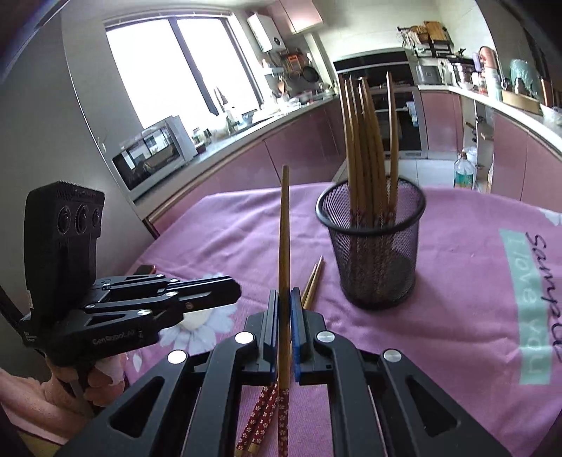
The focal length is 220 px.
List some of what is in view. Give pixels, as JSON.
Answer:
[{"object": "mesh cup", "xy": [376, 253]}, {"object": "single chopstick", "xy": [284, 246]}]

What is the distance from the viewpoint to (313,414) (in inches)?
4.90

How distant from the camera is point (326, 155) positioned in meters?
1.73

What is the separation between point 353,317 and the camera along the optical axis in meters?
0.18

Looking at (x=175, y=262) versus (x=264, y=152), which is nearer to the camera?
(x=175, y=262)

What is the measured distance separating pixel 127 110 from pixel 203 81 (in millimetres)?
768

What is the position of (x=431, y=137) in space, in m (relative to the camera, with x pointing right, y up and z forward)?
(1.456, 1.027, 1.547)

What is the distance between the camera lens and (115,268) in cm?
45.8

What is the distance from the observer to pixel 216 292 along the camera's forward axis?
13.8cm

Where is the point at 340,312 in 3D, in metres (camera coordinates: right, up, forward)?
(0.055, -0.065, 0.190)

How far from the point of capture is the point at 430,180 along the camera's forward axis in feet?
4.75

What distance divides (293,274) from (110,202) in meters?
0.52

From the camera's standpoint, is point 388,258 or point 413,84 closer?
point 388,258

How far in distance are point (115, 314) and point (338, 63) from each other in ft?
9.19

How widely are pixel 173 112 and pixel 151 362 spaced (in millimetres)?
1627

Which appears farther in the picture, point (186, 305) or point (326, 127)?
point (326, 127)

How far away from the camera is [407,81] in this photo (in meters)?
1.49

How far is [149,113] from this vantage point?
1.07 metres
